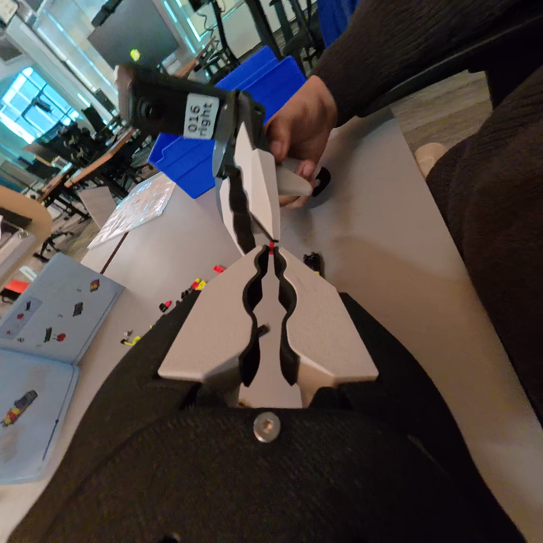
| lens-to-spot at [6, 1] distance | 1.6 m |
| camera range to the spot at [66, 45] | 4.8 m |
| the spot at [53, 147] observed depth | 2.2 m |
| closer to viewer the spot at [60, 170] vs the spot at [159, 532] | The spot at [159, 532] |
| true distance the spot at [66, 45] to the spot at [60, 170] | 3.4 m |
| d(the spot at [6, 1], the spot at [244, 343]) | 3.2 m |
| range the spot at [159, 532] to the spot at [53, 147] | 3.3 m |
